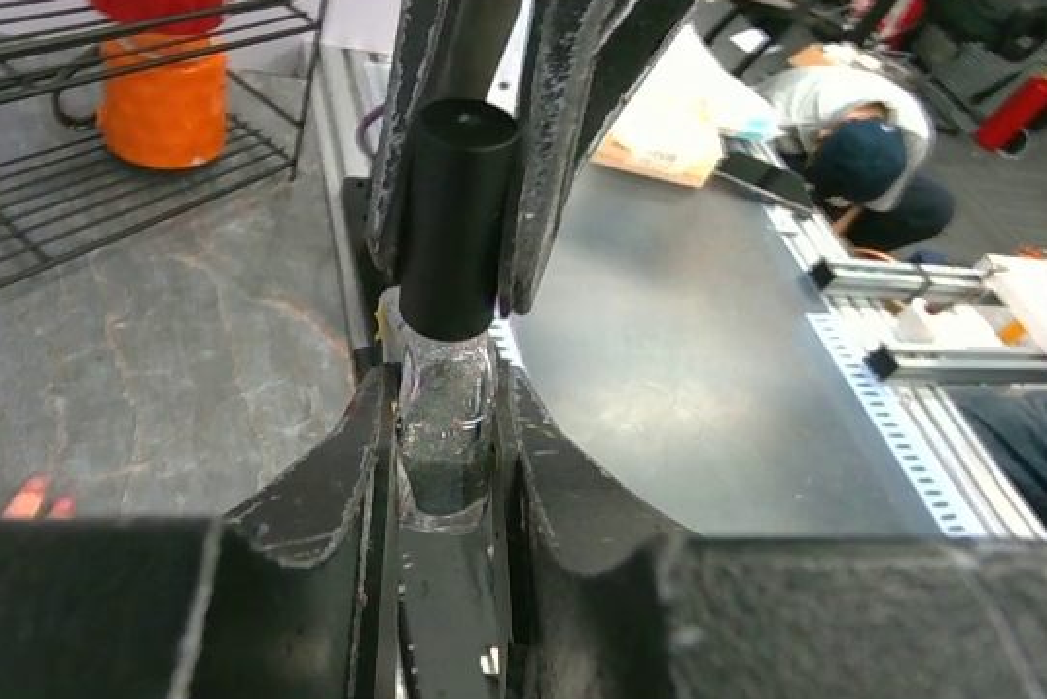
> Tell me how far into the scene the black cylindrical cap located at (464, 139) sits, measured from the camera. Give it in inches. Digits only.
4.0
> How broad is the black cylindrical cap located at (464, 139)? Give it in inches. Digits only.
0.6
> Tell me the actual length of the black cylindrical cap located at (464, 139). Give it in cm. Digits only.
3.7
